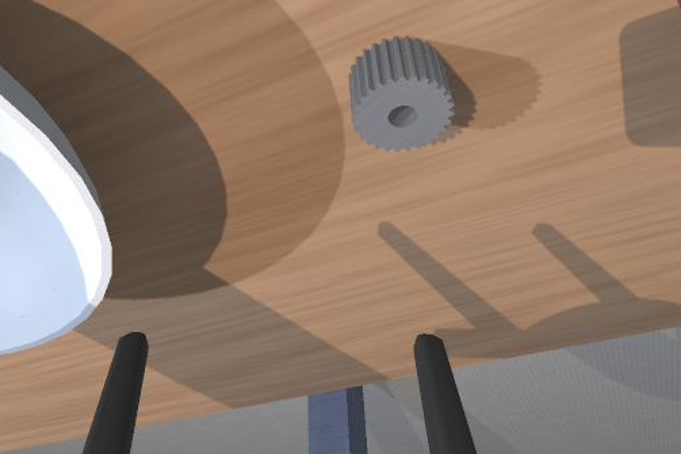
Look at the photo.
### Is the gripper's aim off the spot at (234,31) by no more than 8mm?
no

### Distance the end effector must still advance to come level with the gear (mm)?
74mm

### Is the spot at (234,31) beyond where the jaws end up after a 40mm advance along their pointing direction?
yes

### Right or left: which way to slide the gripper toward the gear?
right

